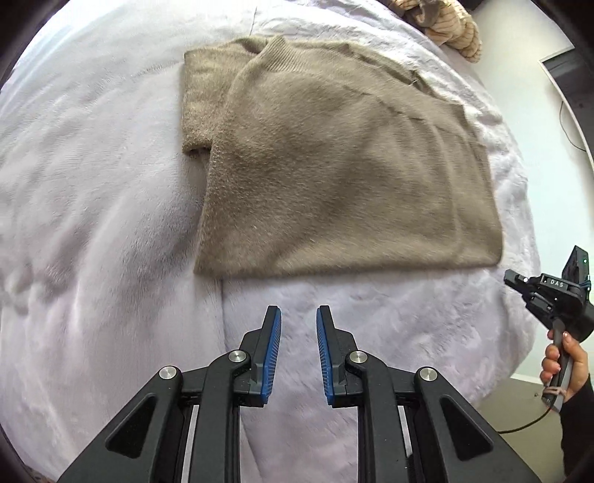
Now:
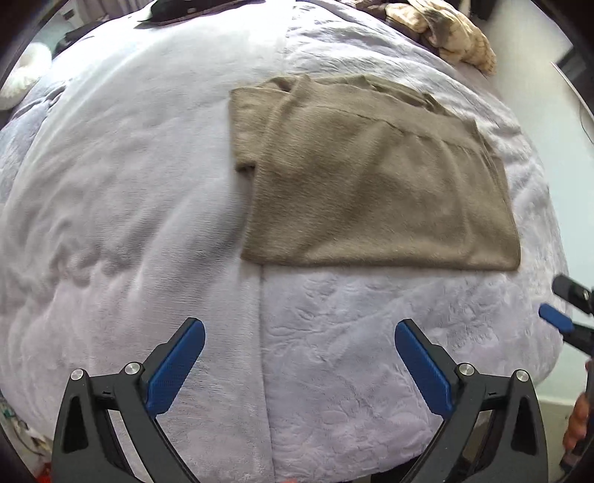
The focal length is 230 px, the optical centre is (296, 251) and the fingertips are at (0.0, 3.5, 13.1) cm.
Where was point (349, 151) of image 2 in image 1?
[331, 129]
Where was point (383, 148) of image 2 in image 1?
[371, 127]
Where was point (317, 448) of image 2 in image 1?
[307, 470]
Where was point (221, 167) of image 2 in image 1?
[166, 151]
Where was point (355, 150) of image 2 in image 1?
[339, 128]
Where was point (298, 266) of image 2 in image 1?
[267, 278]
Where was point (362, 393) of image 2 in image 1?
[350, 413]
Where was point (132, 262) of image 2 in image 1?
[67, 286]
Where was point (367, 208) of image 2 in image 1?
[351, 201]
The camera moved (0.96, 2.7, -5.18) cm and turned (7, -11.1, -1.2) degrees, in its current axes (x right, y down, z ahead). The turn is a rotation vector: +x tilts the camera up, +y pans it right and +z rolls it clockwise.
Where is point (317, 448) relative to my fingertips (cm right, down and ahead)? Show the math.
In image 1: (307, 470)
Lens distortion: too large to triangulate
Estimated depth: about 16.5 cm
Right of the camera: about 2.1 cm
Down from the camera: about 19.6 cm
Offset = (right, down, depth) - fingertips = (2.1, 19.6, 16.5) - (0.0, 3.5, 13.1) = (2.1, 16.1, 3.4) cm
Would the fingertips close on that exact spot? no
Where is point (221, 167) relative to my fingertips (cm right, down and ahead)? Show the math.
In image 1: (166, 151)
Lens distortion: too large to triangulate
Estimated depth: about 22.5 cm
Right of the camera: about -8.0 cm
Down from the camera: about -8.9 cm
Offset = (right, down, depth) - fingertips = (-8.0, -8.9, 22.5) - (0.0, 3.5, 13.1) = (-8.0, -12.4, 9.4) cm
Would the fingertips close on that exact spot? no
